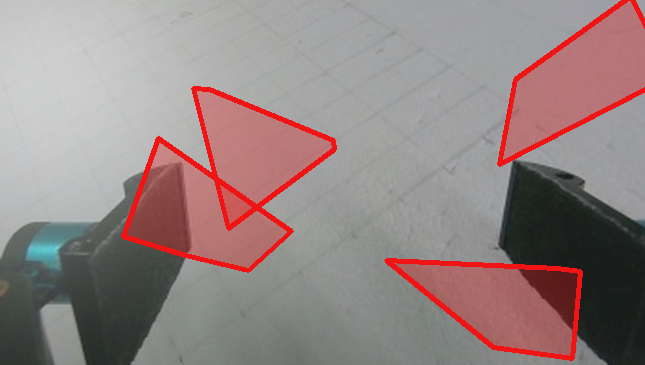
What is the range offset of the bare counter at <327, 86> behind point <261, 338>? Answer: I'd say 6.5 cm.
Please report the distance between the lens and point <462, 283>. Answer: Point <462, 283> sits about 13.5 cm away.
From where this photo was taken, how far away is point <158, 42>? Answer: Somewhere near 22.8 cm.
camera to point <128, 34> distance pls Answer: It's roughly 23.6 cm from the lens.
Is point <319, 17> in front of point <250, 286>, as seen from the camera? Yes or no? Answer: no
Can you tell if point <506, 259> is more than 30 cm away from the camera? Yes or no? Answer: no
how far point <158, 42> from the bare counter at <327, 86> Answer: Roughly 11.1 cm in a straight line.
